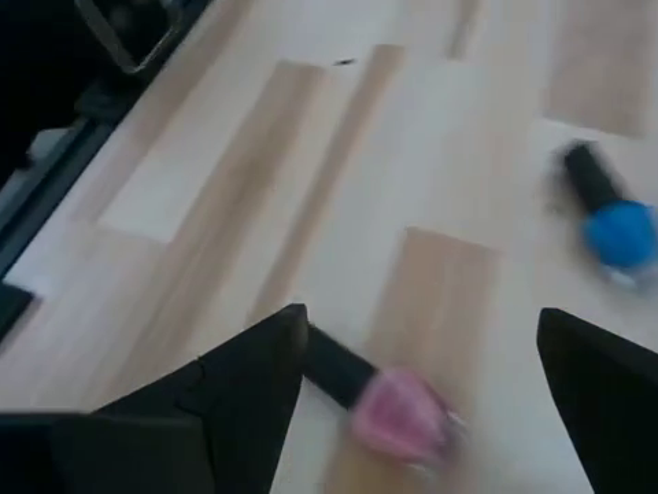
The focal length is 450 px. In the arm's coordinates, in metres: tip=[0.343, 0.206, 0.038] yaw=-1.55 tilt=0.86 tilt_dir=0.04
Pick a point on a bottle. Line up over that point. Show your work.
Bottle: at (388, 412)
Where the gripper would land: (415, 372)
Offset right in the image: about -0.009 m
Offset up in the image: about -0.014 m
Image right, in the arm's axes = (cos(yaw), sin(yaw)) = (cos(-1.55), sin(-1.55)) = (0.021, -1.000)
Image up, in the arm's axes = (-sin(yaw), cos(yaw)) = (1.000, 0.021)
Move = offset right * image right + offset up * image up = -0.009 * (0.021, -1.000) + (-0.014) * (1.000, 0.021) = (-0.014, 0.009) m
New position = tip + move = (0.343, 0.206) + (-0.014, 0.009) = (0.329, 0.215) m
Distance to move = sqrt((-0.014)^2 + 0.009^2) = 0.017 m
Lined up before the move (within 0.02 m)? 0.017 < 0.02, so yes
